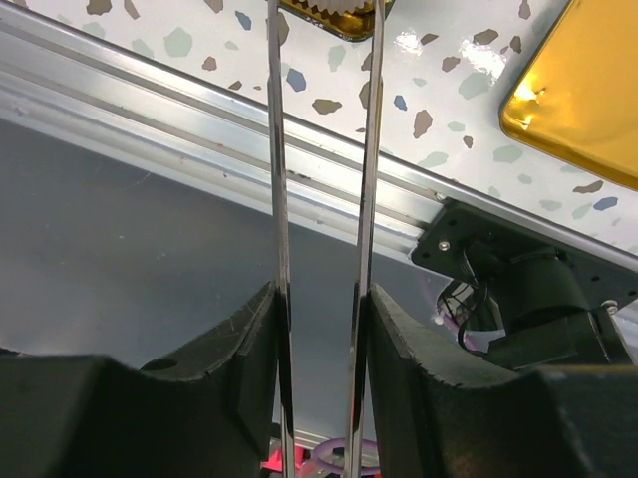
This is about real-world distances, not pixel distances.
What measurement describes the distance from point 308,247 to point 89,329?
33.4cm

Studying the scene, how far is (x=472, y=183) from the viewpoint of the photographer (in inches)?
11.59

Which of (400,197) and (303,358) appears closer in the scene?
(400,197)

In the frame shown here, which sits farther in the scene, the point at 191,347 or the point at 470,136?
the point at 470,136

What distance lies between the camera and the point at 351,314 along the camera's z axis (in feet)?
1.345

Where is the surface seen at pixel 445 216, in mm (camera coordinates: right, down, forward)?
(93, -22, 309)

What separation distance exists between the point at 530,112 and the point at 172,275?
13.58 inches

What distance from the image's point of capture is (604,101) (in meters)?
0.240

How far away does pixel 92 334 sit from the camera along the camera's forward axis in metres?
0.501

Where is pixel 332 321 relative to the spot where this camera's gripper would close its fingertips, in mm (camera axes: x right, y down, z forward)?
(7, 64, 271)

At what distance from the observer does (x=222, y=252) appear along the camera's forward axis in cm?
36.9

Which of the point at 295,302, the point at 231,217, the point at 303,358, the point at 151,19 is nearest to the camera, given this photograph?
the point at 151,19

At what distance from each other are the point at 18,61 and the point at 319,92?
0.208 meters

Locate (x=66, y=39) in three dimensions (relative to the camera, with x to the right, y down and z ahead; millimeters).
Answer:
(-171, -135, 254)

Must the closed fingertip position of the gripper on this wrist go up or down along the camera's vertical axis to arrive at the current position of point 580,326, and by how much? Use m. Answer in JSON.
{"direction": "down", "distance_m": 0.032}

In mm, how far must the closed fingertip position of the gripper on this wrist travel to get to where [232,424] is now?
81

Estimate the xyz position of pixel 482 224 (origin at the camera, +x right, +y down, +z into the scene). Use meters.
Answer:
(0.124, -0.016, 0.311)

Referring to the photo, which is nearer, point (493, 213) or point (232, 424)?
point (232, 424)

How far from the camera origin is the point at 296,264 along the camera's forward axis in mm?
368

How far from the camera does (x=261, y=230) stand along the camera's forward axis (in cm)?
34.4

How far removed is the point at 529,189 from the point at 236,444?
287 mm

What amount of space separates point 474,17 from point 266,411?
231 mm

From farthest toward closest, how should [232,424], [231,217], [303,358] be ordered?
[303,358] → [231,217] → [232,424]

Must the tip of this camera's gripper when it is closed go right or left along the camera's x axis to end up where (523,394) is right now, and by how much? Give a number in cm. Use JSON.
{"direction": "right", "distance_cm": 2.0}

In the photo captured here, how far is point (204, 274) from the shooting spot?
1.288ft

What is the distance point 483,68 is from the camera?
0.781ft

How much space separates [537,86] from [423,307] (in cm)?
22.5
